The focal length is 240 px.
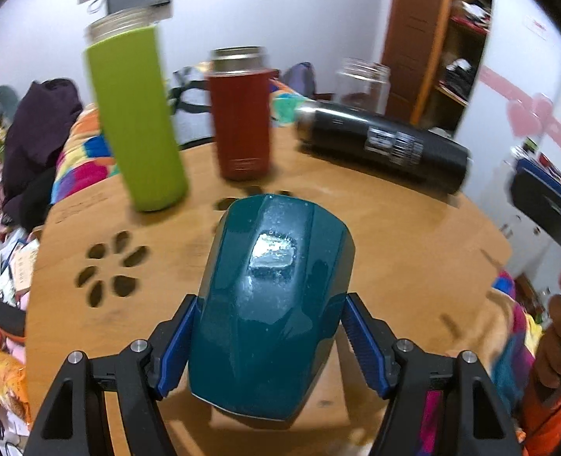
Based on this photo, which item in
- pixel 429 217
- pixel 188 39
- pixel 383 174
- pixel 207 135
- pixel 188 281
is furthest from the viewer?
pixel 188 39

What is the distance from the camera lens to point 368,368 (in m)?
0.072

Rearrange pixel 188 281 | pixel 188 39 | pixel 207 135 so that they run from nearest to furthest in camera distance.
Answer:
pixel 188 281 < pixel 207 135 < pixel 188 39

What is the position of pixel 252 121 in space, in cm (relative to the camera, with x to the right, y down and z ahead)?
(-2.4, -9.3, 19.3)

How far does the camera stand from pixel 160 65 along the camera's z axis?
137 mm

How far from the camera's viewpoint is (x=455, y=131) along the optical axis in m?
1.270

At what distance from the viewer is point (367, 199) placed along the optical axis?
22.5 cm

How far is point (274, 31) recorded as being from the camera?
1336 mm

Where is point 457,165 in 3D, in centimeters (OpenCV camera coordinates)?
(19.5, -7.0, 20.4)

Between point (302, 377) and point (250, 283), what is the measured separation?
4.1 centimetres

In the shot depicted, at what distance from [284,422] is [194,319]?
3.04 inches

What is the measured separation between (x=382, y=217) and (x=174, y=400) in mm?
216

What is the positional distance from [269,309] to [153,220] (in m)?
0.167

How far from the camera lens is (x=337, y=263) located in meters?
0.096

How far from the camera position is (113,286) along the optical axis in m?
0.149

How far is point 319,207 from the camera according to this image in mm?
101

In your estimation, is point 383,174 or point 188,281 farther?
point 383,174

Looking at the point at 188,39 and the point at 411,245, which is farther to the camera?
the point at 188,39

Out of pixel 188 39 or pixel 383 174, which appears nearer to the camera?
pixel 383 174

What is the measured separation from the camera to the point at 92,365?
0.183ft

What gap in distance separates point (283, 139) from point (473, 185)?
1385 millimetres

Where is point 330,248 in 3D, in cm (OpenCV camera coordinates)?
(2.0, 0.8, 9.6)

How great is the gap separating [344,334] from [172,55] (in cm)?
176.4
